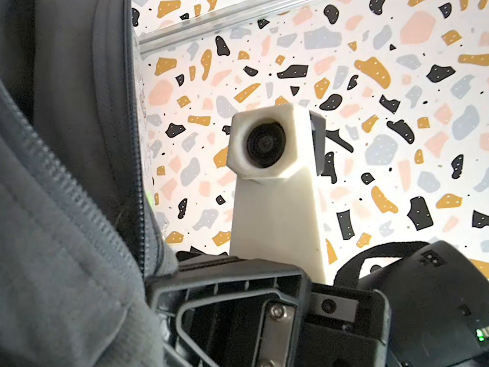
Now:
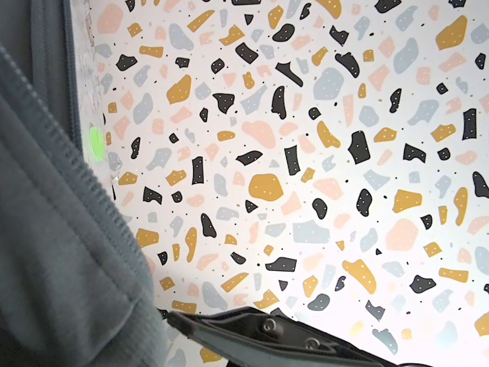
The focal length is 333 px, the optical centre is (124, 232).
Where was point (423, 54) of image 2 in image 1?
[486, 120]
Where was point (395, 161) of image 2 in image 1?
[463, 228]
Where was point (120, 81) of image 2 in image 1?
[169, 147]
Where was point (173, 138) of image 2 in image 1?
[220, 200]
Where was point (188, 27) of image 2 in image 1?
[234, 98]
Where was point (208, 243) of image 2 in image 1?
hidden
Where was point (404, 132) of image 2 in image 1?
[470, 198]
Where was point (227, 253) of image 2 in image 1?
hidden
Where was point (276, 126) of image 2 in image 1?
[327, 190]
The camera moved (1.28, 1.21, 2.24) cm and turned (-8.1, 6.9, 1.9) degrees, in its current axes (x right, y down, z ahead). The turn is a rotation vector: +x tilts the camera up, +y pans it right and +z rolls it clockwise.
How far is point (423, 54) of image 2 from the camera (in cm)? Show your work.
Same point in image 1: (486, 120)
Lens distortion: small, but non-square pixels can throw off triangulation
Depth ≈ 61.5 cm
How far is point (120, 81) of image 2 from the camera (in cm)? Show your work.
Same point in image 1: (169, 147)
Lens distortion: small, but non-square pixels can throw off triangulation
Depth ≈ 69.8 cm
